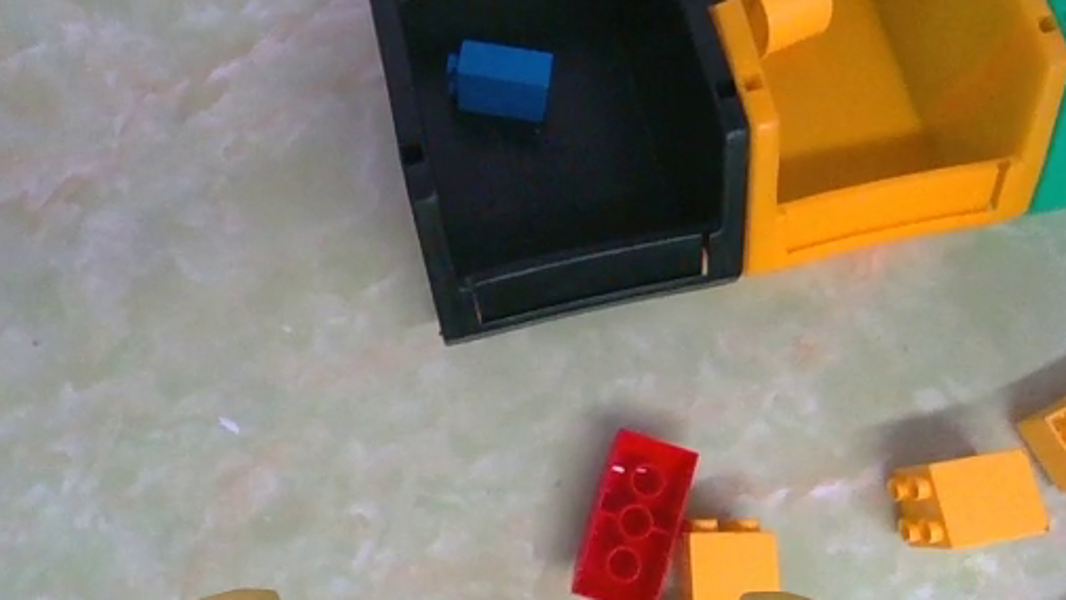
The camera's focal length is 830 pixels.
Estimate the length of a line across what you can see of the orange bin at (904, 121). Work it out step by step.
Physical size ≈ 12.3 cm
Opposite edges: (734, 77), (1063, 36)
Apparent size = √((1063 - 734)² + (77 - 36)²) = 332 px
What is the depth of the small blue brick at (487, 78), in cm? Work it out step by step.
Physical size ≈ 4.4 cm
Opposite edges: (448, 72), (550, 89)
Apparent size = √((550 - 448)² + (89 - 72)²) = 103 px
Distance = focal length · physical size / apparent size = 830 · 4.4 / 103 = 35.5 cm
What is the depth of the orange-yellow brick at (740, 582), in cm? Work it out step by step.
Physical size ≈ 3.5 cm
Opposite edges: (682, 582), (779, 582)
Apparent size = 779 - 682 = 97 px
Distance = focal length · physical size / apparent size = 830 · 3.5 / 97 = 29.9 cm
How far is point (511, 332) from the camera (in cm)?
35.0
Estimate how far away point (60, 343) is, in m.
0.34
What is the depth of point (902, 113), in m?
0.37
